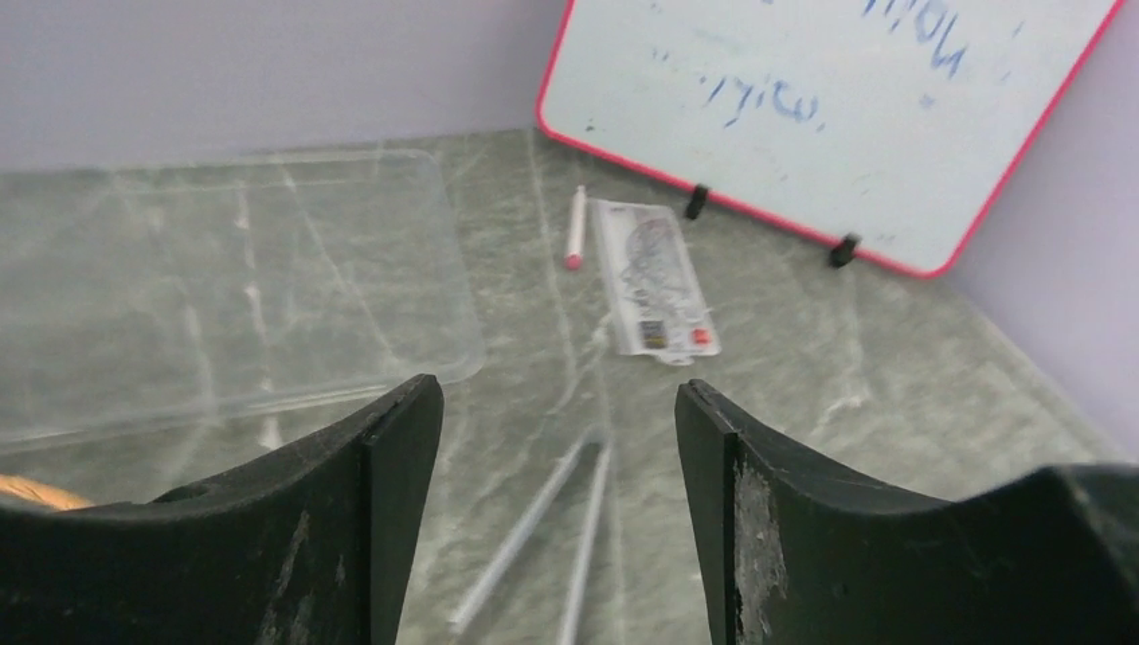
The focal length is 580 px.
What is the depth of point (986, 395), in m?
0.488
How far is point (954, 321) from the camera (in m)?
0.542
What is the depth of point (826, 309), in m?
0.518
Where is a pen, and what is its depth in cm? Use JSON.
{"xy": [575, 227], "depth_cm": 51.3}
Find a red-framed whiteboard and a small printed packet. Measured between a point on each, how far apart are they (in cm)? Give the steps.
Red-framed whiteboard: at (807, 94), depth: about 50.3 cm
Small printed packet: at (653, 282), depth: about 49.4 cm
Difference across the image: about 21.3 cm
Depth difference = 50.3 - 49.4 = 0.9 cm
Distance = sqrt(difference across the image^2 + depth difference^2) = sqrt(21.3^2 + 0.9^2) = 21.3 cm
